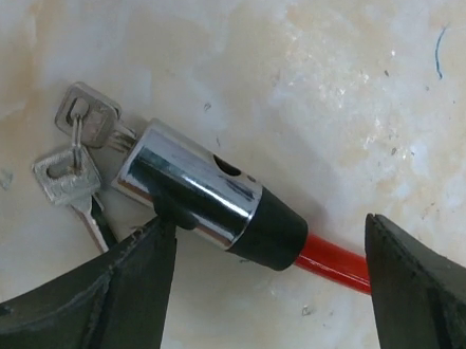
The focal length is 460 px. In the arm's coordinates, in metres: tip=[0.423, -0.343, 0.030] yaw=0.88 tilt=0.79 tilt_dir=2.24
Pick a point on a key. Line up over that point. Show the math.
Key: at (86, 107)
Where the gripper would land: (269, 225)
Gap right in the image ≈ -0.056 m
Gap up in the image ≈ 0.038 m
Image right, in the arm's axes = (cos(yaw), sin(yaw)) = (cos(0.88), sin(0.88)) = (0.637, 0.771)
Image up, in the arm's axes = (-sin(yaw), cos(yaw)) = (-0.771, 0.637)
Move = gap right × image right + gap up × image up = -0.056 × (0.637, 0.771) + 0.038 × (-0.771, 0.637) = (-0.065, -0.019) m
New position = tip + move = (0.423, -0.343) + (-0.065, -0.019) = (0.358, -0.362) m
Length of the move = √((-0.065)² + (-0.019)²) = 0.068 m
Lined up before moving (within 0.02 m)? 0.068 ≥ 0.02, so no
